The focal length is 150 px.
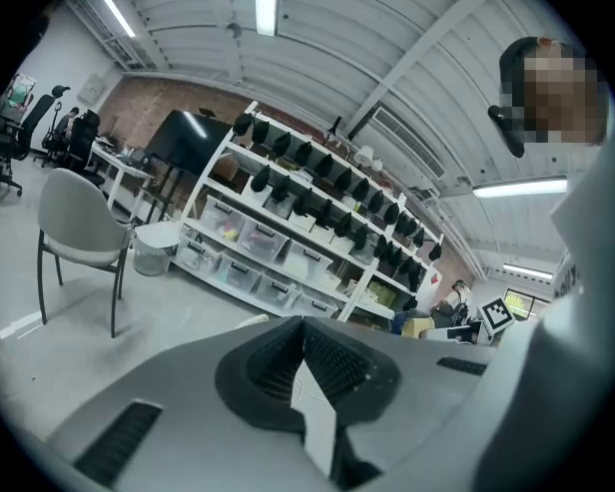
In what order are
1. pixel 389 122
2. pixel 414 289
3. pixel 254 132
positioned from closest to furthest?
1. pixel 254 132
2. pixel 389 122
3. pixel 414 289

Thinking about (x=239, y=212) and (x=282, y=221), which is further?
(x=282, y=221)

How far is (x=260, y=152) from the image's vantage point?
70.27 inches

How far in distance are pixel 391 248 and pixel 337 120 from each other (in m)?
1.607

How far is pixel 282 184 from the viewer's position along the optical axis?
1.249m

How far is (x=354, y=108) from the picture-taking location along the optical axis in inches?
62.50

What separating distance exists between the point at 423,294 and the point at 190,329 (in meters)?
2.787

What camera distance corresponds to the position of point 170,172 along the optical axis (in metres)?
1.372

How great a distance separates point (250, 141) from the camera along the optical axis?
5.671ft

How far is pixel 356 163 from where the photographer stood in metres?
1.627

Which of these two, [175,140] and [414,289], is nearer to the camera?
[175,140]

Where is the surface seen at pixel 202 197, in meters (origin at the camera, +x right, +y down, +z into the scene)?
(-1.244, -0.580, 1.514)

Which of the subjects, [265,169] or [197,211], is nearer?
[265,169]

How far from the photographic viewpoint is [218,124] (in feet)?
4.150

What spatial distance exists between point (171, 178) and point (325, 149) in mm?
1902

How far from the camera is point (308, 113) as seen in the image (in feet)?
5.838

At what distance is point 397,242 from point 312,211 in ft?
3.868

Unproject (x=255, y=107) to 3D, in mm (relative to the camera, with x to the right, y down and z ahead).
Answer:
(-535, -1456, 1185)

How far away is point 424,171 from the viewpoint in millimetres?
1712

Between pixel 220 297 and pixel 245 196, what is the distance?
106.0 cm

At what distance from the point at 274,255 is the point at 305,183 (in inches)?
29.32

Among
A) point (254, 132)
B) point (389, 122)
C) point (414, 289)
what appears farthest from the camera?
point (414, 289)

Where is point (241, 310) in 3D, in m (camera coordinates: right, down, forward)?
(-0.671, 0.667, 1.395)
